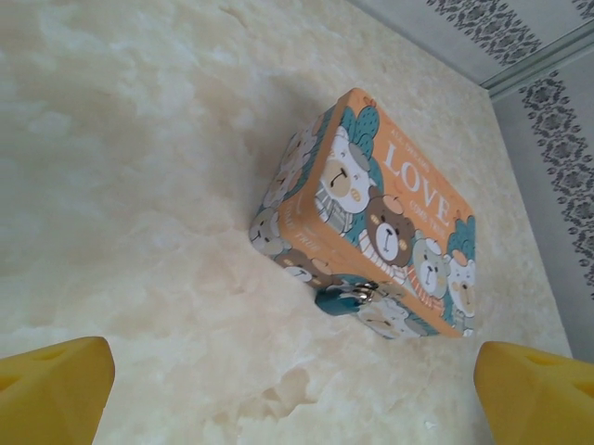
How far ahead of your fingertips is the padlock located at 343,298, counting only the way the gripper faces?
0.147 metres.
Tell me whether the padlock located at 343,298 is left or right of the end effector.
From what I can see, right.
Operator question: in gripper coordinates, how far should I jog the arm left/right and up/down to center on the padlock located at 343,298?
Move the gripper 0.037 metres right and 0.093 metres down.
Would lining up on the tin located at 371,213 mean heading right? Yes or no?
yes
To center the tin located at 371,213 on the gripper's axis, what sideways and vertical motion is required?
The sideways and vertical offset from the gripper's axis to the tin located at 371,213 is 0.050 metres right and 0.025 metres down.
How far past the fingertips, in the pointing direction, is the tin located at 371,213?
Around 0.147 metres forward.
